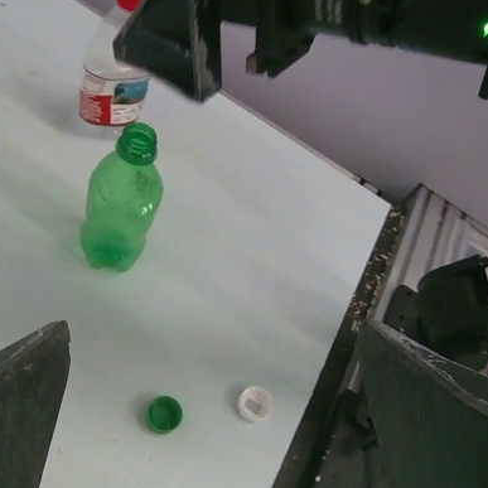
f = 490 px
1. Would you mind estimating how wide the white cap located at 255,404 is?
0.035 m.
2. Verify: width of the green cap located at 165,411 > 0.014 m? Write 1 for yes and 0 for no.
1
3. Give me the range from the camera to the green cap located at 165,411.
0.419 m.
